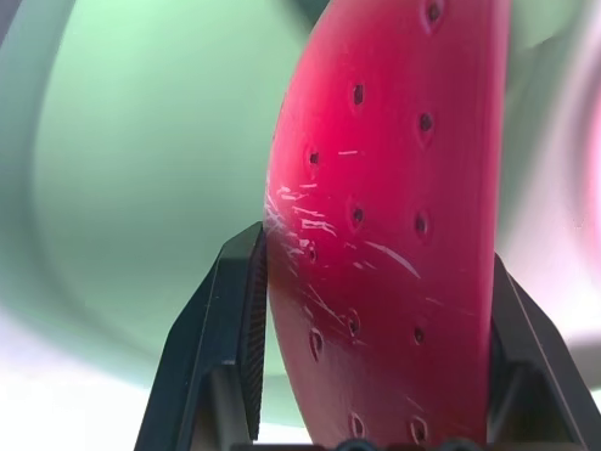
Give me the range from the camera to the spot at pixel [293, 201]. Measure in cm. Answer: 10.7cm.
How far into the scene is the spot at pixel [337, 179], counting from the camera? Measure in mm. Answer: 93mm.
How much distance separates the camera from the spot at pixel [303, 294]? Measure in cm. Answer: 11.1cm.
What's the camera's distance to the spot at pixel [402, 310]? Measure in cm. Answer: 8.4cm.
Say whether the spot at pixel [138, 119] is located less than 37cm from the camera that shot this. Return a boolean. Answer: True
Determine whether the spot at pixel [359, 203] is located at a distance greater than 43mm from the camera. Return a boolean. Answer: True
